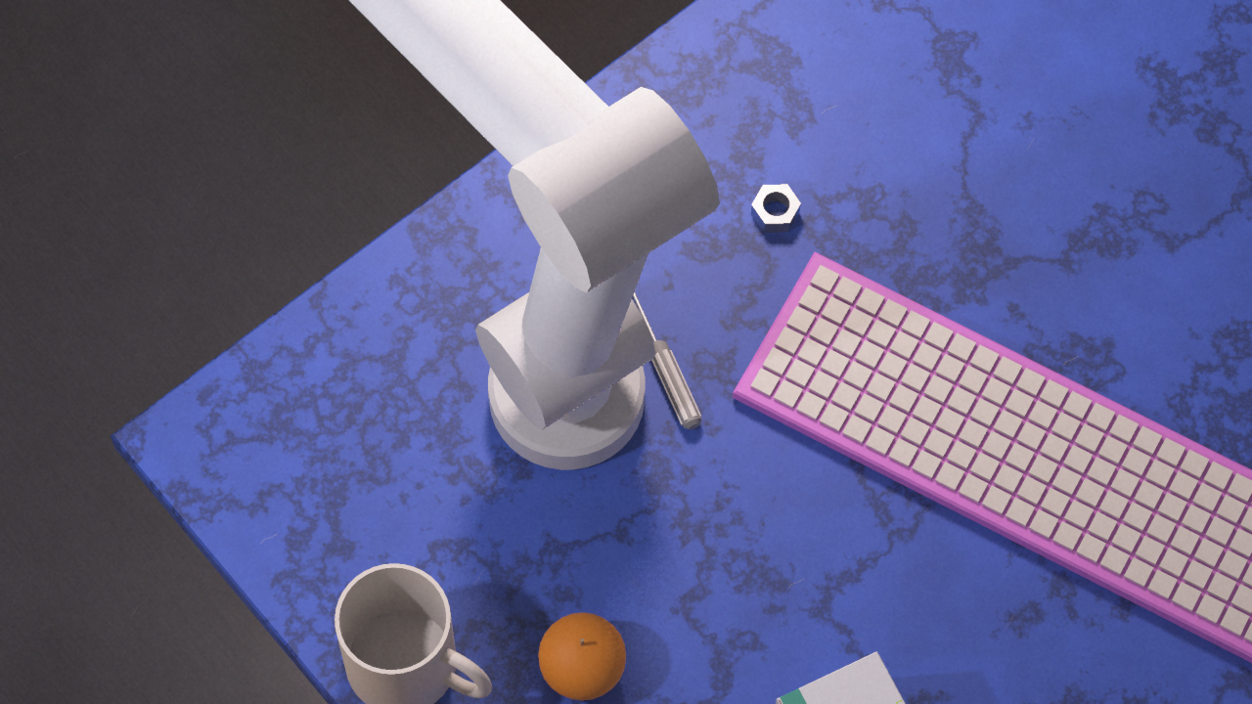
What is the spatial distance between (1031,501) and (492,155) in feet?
1.600

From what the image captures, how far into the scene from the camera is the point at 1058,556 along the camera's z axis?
2.364 meters

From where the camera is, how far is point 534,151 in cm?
196.8

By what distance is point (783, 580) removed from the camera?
93.29 inches

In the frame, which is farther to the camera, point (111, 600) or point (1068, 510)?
point (111, 600)

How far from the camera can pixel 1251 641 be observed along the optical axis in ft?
7.673

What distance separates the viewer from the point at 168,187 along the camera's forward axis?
334.3 cm

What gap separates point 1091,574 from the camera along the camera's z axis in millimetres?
2360

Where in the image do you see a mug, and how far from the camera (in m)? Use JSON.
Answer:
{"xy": [401, 638], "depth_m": 2.346}

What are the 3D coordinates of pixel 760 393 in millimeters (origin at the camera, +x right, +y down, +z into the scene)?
(99, 31, 2409)

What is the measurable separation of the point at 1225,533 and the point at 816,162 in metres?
0.419

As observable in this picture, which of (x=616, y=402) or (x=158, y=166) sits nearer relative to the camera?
(x=616, y=402)

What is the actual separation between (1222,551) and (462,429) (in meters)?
0.560

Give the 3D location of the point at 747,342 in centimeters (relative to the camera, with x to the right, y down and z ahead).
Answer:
(9.1, -0.7, 244.0)

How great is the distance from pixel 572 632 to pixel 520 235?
1.108 ft

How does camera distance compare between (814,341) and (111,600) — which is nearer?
(814,341)

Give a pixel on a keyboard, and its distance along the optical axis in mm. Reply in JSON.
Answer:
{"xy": [1012, 448], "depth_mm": 2391}

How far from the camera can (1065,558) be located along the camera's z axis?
2.363m

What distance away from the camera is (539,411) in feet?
7.505
